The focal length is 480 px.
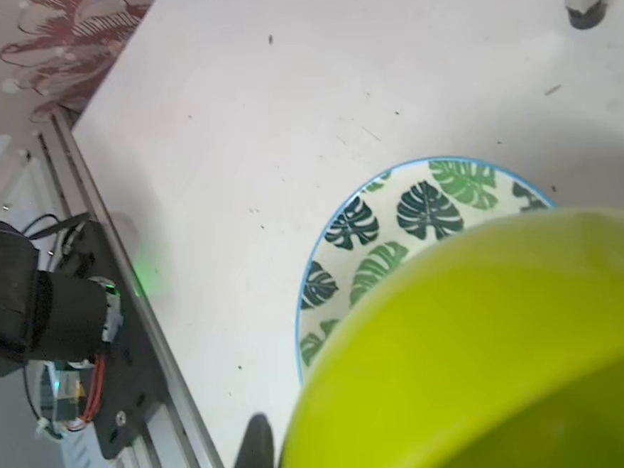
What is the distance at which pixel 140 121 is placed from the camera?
472 millimetres

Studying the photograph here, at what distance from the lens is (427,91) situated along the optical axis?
0.295 metres

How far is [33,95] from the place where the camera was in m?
0.567

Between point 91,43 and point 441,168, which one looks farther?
point 91,43

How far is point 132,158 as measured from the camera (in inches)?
18.25

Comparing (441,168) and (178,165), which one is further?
(178,165)

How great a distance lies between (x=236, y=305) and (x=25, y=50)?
1.394 feet

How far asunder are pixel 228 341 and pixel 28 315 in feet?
0.451

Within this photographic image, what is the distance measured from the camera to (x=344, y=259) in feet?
0.733

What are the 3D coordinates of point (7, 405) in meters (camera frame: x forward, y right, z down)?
(0.477, -0.298, 0.154)

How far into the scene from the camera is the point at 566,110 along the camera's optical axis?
247 mm

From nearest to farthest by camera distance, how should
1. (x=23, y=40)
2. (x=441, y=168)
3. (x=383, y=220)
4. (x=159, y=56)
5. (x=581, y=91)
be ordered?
1. (x=441, y=168)
2. (x=383, y=220)
3. (x=581, y=91)
4. (x=159, y=56)
5. (x=23, y=40)

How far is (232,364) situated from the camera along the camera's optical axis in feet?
1.102

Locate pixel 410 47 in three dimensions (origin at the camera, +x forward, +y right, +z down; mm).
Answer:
(308, 65, -116)

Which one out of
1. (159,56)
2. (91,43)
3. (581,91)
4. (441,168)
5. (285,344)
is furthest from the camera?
(91,43)

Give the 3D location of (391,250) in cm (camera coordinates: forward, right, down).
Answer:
(23.0, 3.7, 0.6)

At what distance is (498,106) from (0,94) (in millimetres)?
564

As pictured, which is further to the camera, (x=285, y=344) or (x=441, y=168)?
(x=285, y=344)

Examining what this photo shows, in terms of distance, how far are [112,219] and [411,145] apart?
305 mm

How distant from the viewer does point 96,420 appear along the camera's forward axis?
389 mm

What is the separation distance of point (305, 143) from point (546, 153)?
6.16 inches

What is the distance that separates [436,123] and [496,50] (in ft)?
0.169

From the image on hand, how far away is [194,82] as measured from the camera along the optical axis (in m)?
0.435
